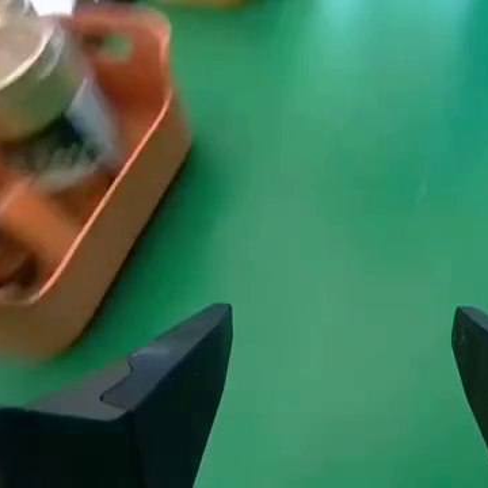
Gripper direction (vertical, image) to get away from the tan-lidded jar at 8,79: down.
Relative to the gripper, the orange bin at 30,324 is on the left.
To bring the tan-lidded jar to the horizontal middle of the image, push it to the right.
The way the tan-lidded jar must go, vertically in the frame, to land at the orange bin at 30,324 is down.
